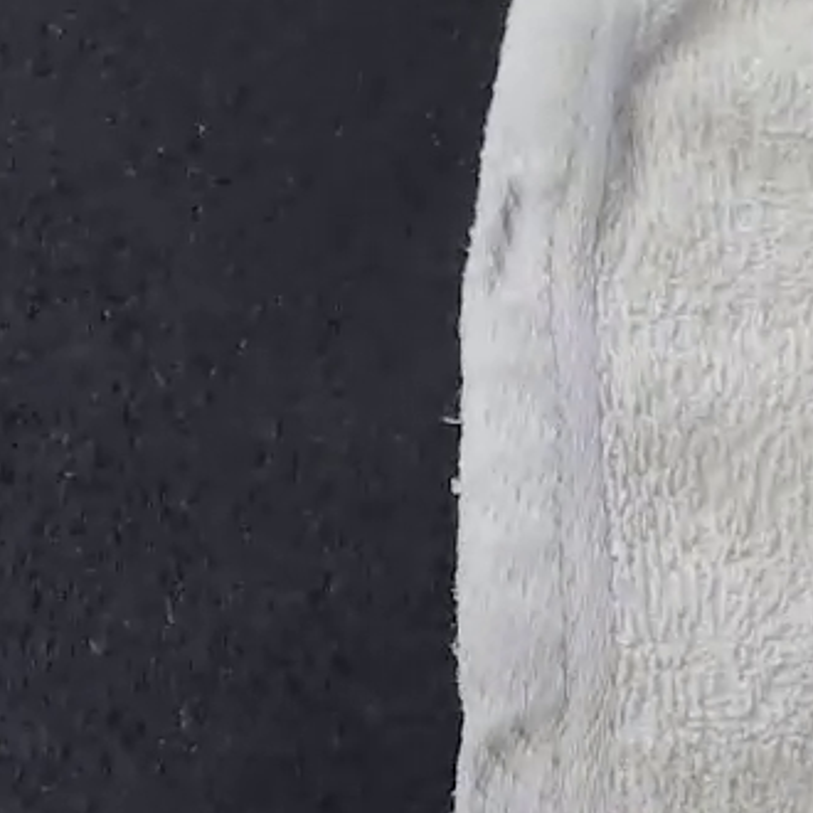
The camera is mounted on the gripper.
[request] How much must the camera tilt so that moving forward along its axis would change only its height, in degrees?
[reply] 21
